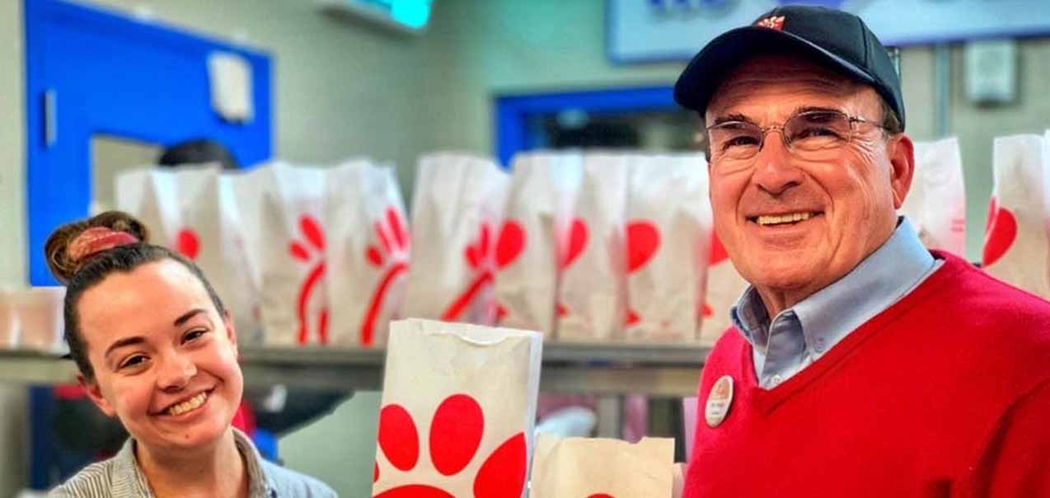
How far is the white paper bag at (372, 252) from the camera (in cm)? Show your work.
Opposite edges: (366, 160), (366, 346)
Real span ≈ 35.3 cm
Apparent span = 346 - 160 = 186 px
Focal length ≈ 1050 px
Depth = focal length · real span / apparent span = 1050 · 35.3 / 186 = 199.3 cm
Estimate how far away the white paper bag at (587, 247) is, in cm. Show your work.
Opposite edges: (601, 153), (588, 342)
Real span ≈ 32.9 cm
Apparent span = √((601 - 588)² + (342 - 153)²) = 189 px
Depth = focal length · real span / apparent span = 1050 · 32.9 / 189 = 182.8 cm
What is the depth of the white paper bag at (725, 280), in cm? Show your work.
Opposite edges: (715, 233), (702, 342)
Real span ≈ 17.9 cm
Apparent span = √((715 - 702)² + (342 - 233)²) = 110 px
Depth = focal length · real span / apparent span = 1050 · 17.9 / 110 = 170.9 cm
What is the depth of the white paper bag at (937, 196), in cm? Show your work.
Opposite edges: (936, 139), (936, 249)
Real span ≈ 15.7 cm
Apparent span = 249 - 139 = 110 px
Depth = focal length · real span / apparent span = 1050 · 15.7 / 110 = 149.9 cm
